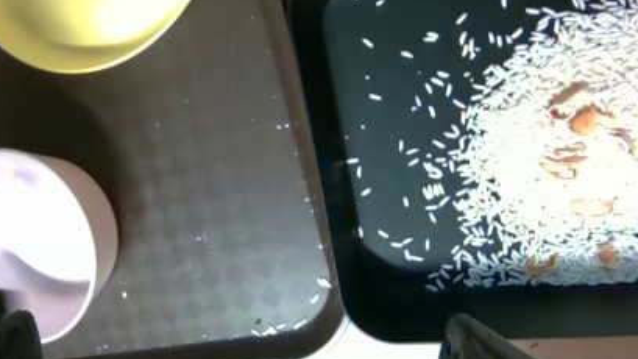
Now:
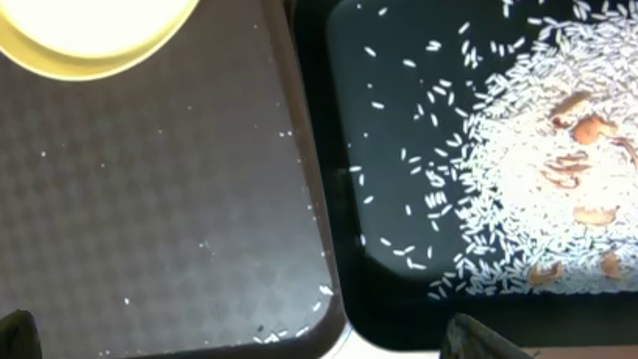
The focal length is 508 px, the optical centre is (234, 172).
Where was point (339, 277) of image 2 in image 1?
[336, 269]
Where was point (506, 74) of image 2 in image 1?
[503, 65]
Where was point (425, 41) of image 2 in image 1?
[422, 32]
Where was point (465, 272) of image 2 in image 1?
[463, 264]
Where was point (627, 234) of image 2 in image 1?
[625, 225]
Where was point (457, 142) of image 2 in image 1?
[455, 134]
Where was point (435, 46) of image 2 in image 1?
[433, 37]
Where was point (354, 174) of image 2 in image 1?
[352, 166]
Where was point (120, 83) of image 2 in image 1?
[117, 76]
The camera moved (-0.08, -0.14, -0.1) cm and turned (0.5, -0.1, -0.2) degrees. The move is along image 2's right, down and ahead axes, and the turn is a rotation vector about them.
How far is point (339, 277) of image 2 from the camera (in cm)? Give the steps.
In image 1: (336, 269)
Lens distortion: small
Corrected for the turn = (336, 269) rotated by (-0.5, 0.1, 0.2) degrees = (337, 274)
Disparity in y = 274 - 277 = -3 px, too small to triangulate
Depth ≈ 27.1 cm
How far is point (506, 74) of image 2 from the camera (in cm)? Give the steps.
In image 1: (503, 65)
Lens distortion: small
Corrected for the turn = (503, 65) rotated by (-0.5, 0.1, 0.2) degrees = (504, 70)
Disparity in y = 70 - 74 = -4 px, too small to triangulate
Depth ≈ 24.4 cm
